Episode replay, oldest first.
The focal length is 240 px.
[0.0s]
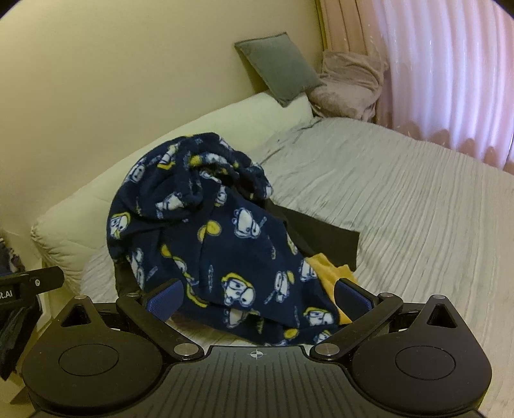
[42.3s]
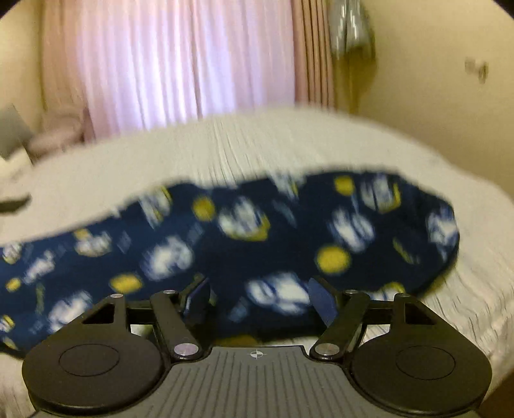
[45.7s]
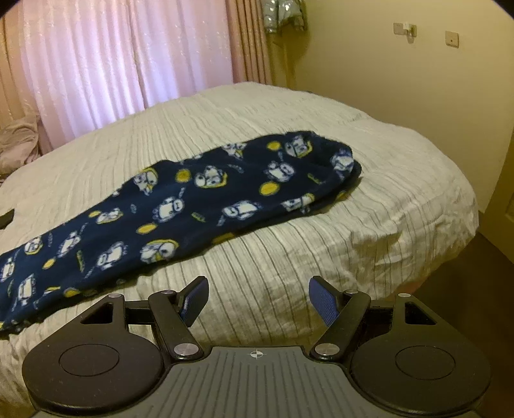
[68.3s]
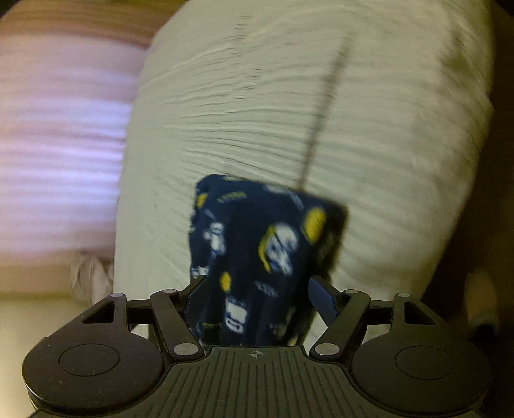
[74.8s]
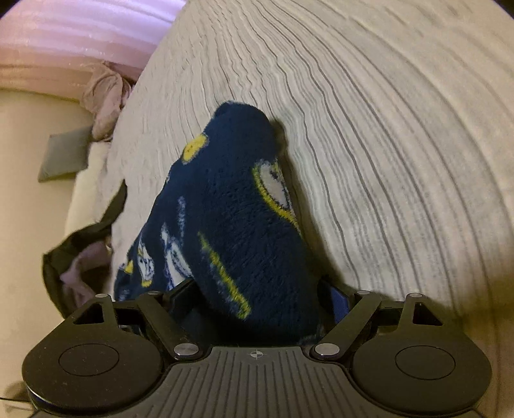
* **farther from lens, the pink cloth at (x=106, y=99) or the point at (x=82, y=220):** the pink cloth at (x=106, y=99)
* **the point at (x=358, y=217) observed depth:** 5.4 inches
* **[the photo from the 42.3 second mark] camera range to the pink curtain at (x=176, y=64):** 60.6 inches
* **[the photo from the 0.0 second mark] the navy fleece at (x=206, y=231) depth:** 15.0 inches
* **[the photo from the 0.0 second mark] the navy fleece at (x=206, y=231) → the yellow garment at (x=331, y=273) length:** 11.8 inches
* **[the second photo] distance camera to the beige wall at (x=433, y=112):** 46.8 inches
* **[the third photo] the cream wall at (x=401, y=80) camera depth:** 45.9 inches
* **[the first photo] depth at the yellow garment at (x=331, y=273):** 20.3 inches
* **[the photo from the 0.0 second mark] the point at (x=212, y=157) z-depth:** 15.9 inches
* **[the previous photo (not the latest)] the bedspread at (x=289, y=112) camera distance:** 12.3 inches
